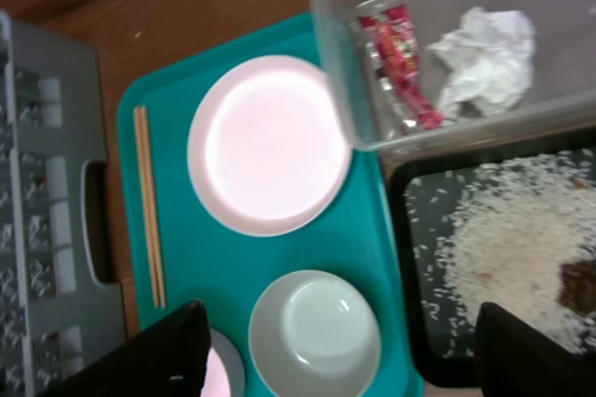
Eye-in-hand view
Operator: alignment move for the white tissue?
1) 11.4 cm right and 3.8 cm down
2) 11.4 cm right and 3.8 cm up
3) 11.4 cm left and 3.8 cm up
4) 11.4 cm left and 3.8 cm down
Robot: 2
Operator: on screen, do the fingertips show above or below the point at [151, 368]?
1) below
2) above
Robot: 2
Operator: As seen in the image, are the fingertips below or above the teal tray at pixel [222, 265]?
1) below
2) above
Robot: 1
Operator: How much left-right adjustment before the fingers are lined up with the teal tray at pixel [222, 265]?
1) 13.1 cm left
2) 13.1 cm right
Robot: 1
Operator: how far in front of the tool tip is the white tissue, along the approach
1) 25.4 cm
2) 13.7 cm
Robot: 1
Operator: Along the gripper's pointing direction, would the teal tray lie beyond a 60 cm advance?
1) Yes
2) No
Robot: 2
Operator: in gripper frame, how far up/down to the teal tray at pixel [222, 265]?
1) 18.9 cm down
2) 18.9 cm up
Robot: 1
